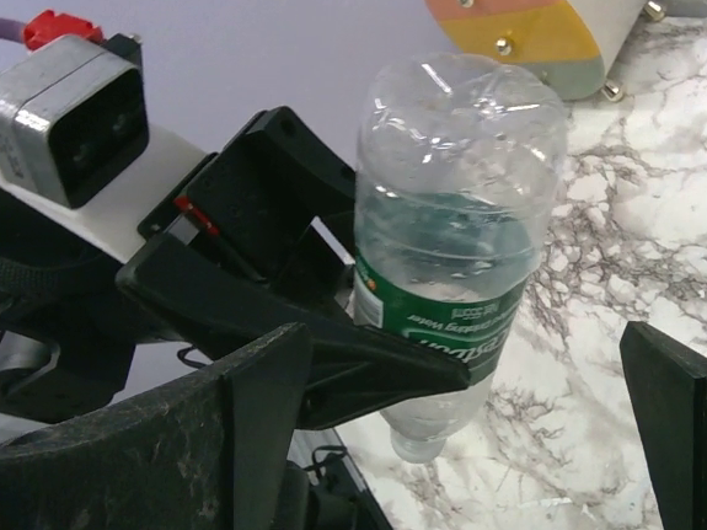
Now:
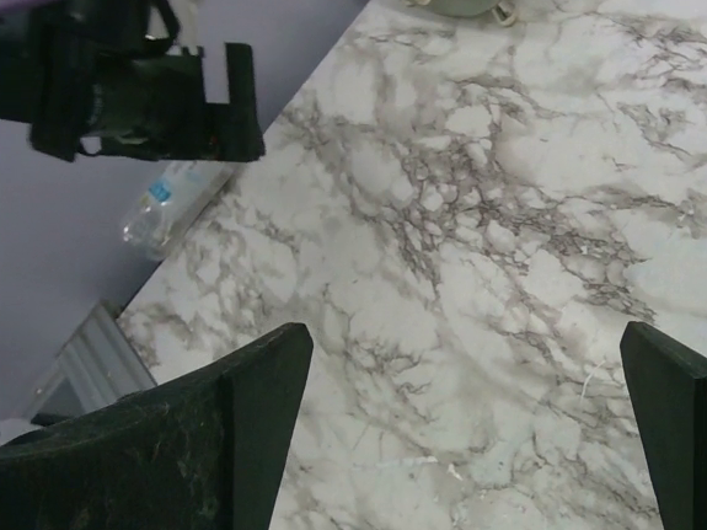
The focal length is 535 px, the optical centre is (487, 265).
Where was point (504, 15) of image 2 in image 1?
[613, 92]
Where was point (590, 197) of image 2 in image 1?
[704, 243]
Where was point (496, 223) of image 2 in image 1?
[616, 276]
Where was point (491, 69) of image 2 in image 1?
[605, 141]
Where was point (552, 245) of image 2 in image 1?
[670, 292]
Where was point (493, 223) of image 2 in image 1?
[614, 276]
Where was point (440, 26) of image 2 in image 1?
[558, 110]
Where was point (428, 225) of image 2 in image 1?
[556, 284]
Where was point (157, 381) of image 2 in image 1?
[339, 434]
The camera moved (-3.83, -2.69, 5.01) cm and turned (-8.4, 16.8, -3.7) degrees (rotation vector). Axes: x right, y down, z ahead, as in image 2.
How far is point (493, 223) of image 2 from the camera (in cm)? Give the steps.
Match in image 1: (614, 276)
Lens distortion: small
Without the rotation = (614, 276) rotated by (8.4, -16.8, 3.7) degrees = (457, 200)
Parallax in x = 457 - 493 = -36 px
Pixels from centre = 457 - 487 = -30 px
Depth = (focal length * move right - pixels from centre * move ahead) / parallax = (535 * (-3.83) - (-30) * 5.01) / (-36) = (-2049.05 - (-150.3)) / (-36) = -1898.75 / (-36) = 52.7 cm
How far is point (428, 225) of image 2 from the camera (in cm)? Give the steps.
Match in image 1: (556, 284)
Lens distortion: small
Without the rotation = (556, 284) rotated by (8.4, -16.8, 3.7) degrees = (399, 204)
Parallax in x = 399 - 428 = -29 px
Pixels from centre = 399 - 487 = -88 px
Depth = (focal length * move right - pixels from centre * move ahead) / parallax = (535 * (-3.83) - (-88) * 5.01) / (-29) = (-2049.05 - (-440.88)) / (-29) = -1608.17 / (-29) = 55.5 cm
